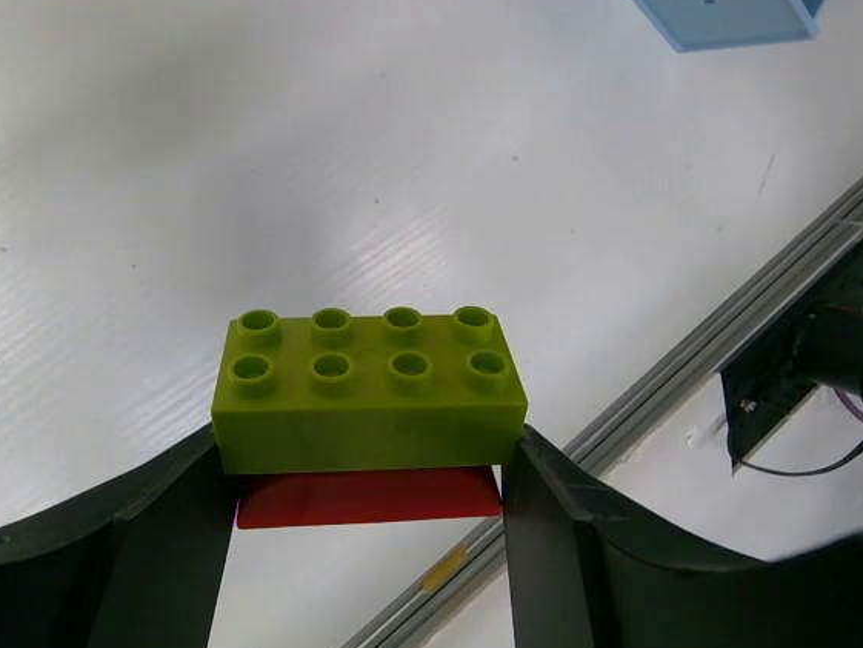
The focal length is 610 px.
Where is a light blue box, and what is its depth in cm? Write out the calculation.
Pixel: (691, 20)
Edges: (653, 23), (816, 23)
Size in pixels = 816 - 653 = 163 px
Real size ≈ 7.8 cm
Depth = focal length * real size / size in pixels = 610 * 7.8 / 163 = 29.2 cm
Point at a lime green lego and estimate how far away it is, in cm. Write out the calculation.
Pixel: (329, 390)
Edges: (215, 392), (520, 386)
Size in pixels = sqrt((520 - 215)^2 + (392 - 386)^2) = 305 px
Real size ≈ 6.3 cm
Depth = focal length * real size / size in pixels = 610 * 6.3 / 305 = 12.6 cm
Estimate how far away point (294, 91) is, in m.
0.251
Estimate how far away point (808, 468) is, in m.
0.609
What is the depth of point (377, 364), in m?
0.130
